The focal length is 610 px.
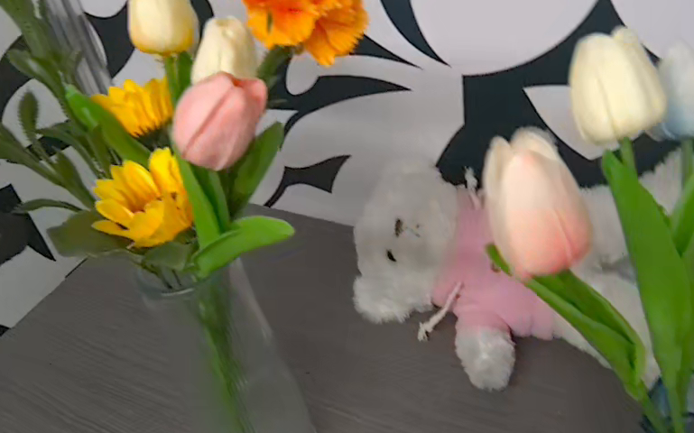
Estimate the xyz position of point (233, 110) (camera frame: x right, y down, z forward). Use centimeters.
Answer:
(-5.0, -4.3, 26.8)

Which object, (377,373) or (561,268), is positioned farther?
(377,373)

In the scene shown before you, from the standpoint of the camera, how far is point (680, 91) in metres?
0.28

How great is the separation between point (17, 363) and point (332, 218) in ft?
1.21

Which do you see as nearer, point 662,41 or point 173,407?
point 662,41

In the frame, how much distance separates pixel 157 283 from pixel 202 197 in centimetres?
6.6

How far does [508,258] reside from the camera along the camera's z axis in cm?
20.1

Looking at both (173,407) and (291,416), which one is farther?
(173,407)

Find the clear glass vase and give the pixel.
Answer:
(254,401)

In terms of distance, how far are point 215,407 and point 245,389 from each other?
23mm

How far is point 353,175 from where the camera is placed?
0.70m

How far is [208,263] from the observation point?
343 millimetres

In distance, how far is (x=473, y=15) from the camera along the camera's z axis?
1.721 ft

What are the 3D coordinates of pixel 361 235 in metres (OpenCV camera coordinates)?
(0.013, 0.018, 0.564)

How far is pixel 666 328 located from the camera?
0.27m

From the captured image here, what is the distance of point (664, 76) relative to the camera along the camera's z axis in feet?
0.92

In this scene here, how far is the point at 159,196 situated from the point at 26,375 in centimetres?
39.2

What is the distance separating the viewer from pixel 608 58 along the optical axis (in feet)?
0.78
